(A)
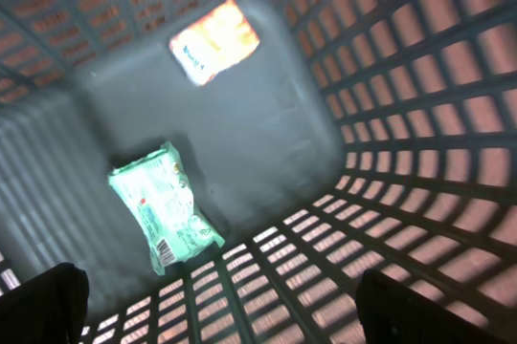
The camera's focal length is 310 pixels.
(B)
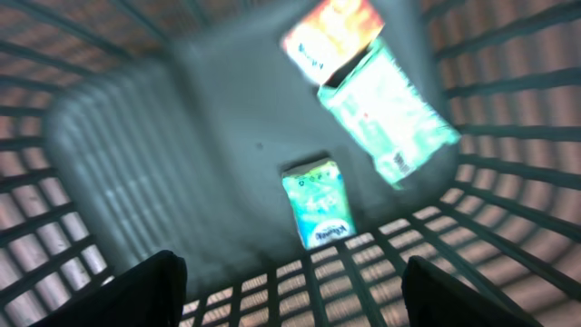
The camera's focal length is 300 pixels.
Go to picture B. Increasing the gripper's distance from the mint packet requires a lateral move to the left.
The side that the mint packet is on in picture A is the left.
